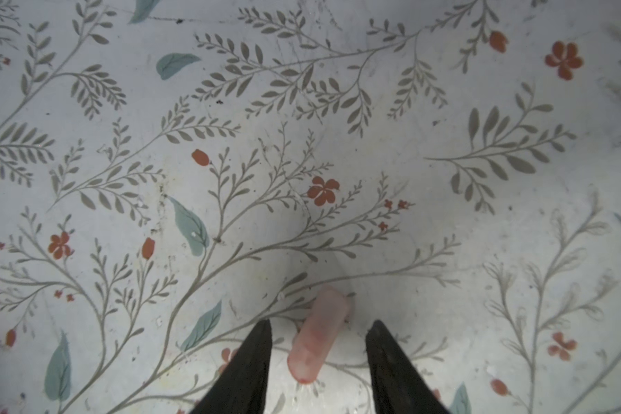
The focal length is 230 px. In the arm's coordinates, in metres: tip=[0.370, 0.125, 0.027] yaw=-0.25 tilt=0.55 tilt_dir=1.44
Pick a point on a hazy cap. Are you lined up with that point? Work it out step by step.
Hazy cap: at (318, 336)
Where the gripper would land: (320, 317)
Gap right in the image ≈ -0.001 m
Gap up in the image ≈ -0.008 m
Image right, in the arm's axes = (cos(yaw), sin(yaw)) = (cos(-0.25), sin(-0.25)) = (0.969, -0.247)
Image up, in the arm's axes = (-sin(yaw), cos(yaw)) = (0.247, 0.969)
Move = gap right × image right + gap up × image up = -0.001 × (0.969, -0.247) + (-0.008) × (0.247, 0.969) = (-0.003, -0.008) m
Goal = tip + move = (0.370, 0.125) + (-0.003, -0.008) = (0.367, 0.117) m
Length of the move = √((-0.003)² + (-0.008)²) = 0.009 m
Lined up (within 0.02 m)? 0.009 < 0.02, so yes
